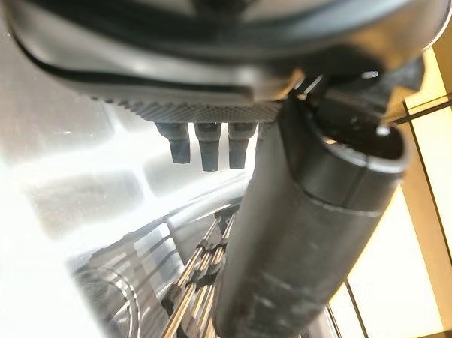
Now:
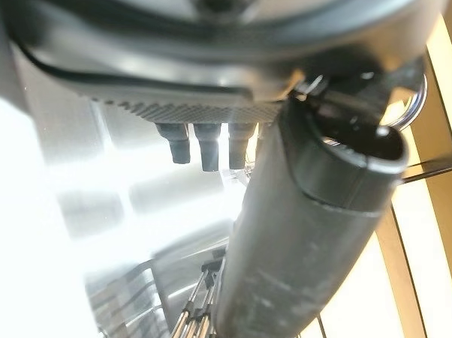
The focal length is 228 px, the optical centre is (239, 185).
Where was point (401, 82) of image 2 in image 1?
on the gripper
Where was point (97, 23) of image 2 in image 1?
on the gripper
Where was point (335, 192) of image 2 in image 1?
on the gripper
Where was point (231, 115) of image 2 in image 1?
moved
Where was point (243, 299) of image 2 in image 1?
on the gripper
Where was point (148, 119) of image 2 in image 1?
on the gripper
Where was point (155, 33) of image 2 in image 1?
on the gripper
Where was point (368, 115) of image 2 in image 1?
on the gripper
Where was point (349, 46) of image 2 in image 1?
on the gripper
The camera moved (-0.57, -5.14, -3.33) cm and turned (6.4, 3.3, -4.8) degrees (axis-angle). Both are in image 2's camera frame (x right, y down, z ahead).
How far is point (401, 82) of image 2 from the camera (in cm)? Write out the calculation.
In image 1: it moves with the camera, so can't triangulate
Depth by eye ≈ 5.1 cm
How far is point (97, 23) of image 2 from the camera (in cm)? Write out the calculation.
In image 1: it moves with the camera, so can't triangulate
Depth by eye ≈ 4.3 cm
